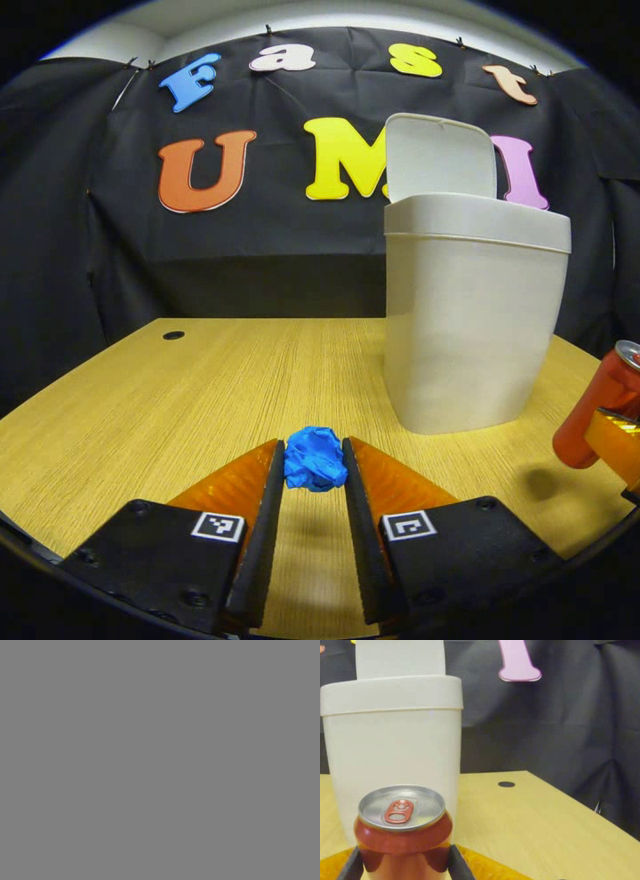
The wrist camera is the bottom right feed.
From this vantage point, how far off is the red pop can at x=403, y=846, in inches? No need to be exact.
Roughly 4 in
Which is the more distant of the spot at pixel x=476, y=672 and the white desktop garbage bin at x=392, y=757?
The spot at pixel x=476, y=672
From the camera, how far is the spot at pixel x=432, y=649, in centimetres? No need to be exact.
Roughly 38 cm
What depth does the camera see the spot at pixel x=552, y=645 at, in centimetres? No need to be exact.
Roughly 72 cm
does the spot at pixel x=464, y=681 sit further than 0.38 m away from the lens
Yes
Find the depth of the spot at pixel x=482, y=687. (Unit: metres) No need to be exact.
Roughly 0.71 m
